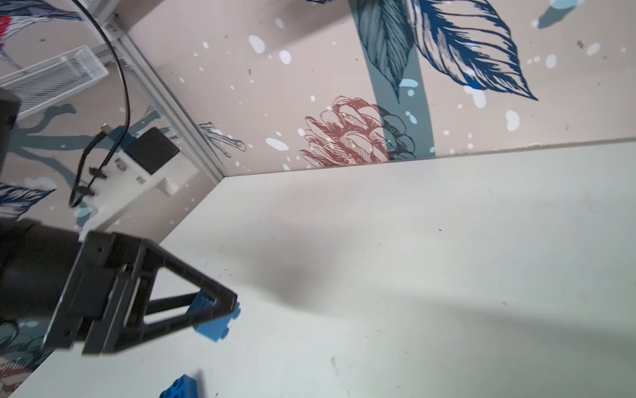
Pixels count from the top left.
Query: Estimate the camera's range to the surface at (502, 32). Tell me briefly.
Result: Around 33.0 centimeters.
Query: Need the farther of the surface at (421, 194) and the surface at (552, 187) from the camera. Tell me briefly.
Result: It would be the surface at (421, 194).
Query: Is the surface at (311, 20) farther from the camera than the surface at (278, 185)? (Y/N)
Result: N
